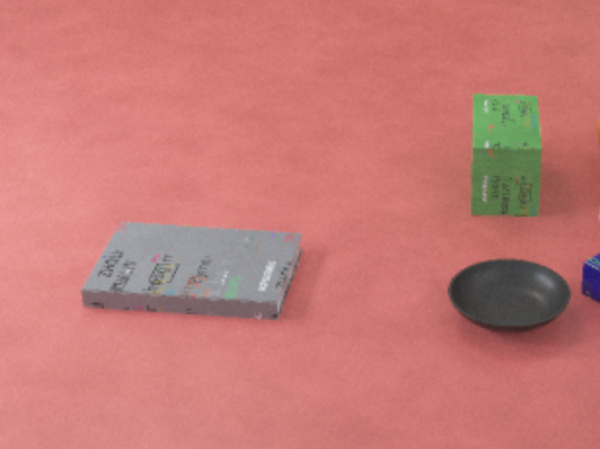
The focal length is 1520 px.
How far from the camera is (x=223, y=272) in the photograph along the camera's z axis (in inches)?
54.42

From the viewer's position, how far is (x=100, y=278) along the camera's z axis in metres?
1.382

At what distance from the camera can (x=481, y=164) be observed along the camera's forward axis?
57.45 inches

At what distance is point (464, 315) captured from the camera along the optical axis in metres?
1.301

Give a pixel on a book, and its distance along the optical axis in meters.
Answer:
(194, 270), 1.387 meters

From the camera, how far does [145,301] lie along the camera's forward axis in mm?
1361

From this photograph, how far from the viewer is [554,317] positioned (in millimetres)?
1291

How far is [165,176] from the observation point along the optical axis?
1.578m

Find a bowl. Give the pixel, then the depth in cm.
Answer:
(509, 295), 135.7 cm

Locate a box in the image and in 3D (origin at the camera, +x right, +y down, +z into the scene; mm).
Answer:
(505,155), at (196, -66, 1451)

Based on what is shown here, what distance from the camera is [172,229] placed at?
4.758ft
